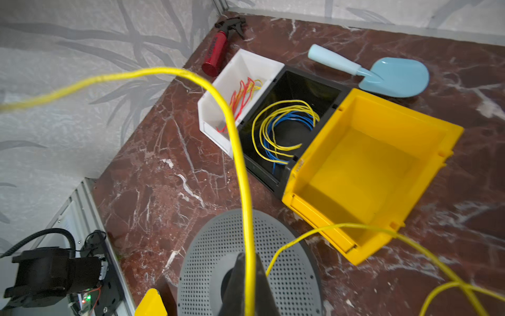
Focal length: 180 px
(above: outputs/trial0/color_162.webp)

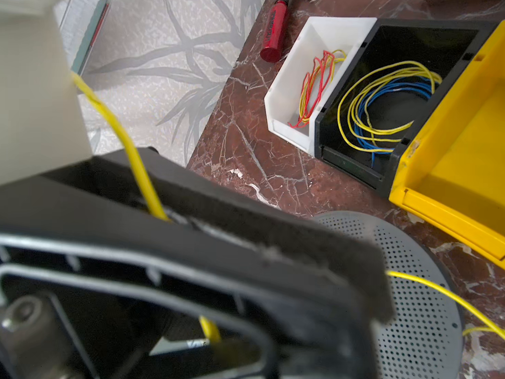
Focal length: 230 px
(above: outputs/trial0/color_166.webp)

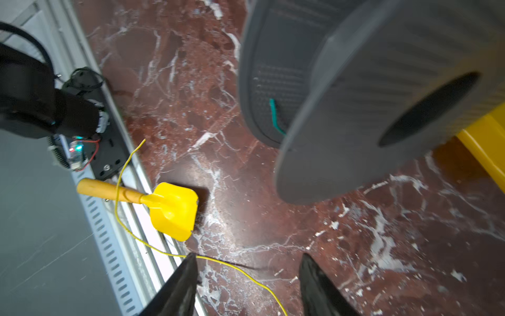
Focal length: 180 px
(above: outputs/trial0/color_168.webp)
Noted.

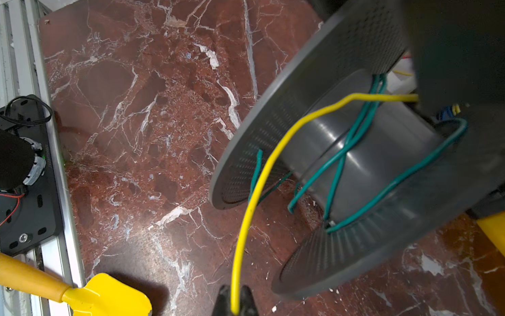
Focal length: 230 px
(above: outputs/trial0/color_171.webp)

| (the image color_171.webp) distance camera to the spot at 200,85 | 12.3 inches |
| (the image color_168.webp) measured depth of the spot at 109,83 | 13.1 inches |
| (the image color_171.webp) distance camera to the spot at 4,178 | 9.1 inches |
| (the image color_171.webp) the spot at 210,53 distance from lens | 13.0 inches |
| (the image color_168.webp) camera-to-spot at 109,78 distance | 13.1 inches |
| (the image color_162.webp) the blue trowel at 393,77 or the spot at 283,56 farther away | the spot at 283,56 |
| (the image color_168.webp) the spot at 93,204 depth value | 12.3 inches |
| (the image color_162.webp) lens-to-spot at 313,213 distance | 9.8 inches |
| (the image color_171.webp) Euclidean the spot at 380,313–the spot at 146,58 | 15.9 inches |
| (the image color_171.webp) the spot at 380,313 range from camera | 8.9 inches |
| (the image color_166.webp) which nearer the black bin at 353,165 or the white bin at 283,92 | the black bin |
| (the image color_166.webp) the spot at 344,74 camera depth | 13.0 inches |
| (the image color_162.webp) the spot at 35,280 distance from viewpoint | 11.7 inches |
